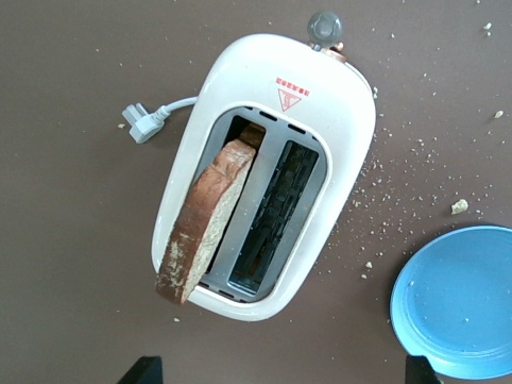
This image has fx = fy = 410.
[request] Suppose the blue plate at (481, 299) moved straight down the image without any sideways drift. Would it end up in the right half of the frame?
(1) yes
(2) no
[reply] (1)
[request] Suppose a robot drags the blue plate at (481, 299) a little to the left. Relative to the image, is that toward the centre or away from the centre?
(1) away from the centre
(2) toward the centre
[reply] (2)
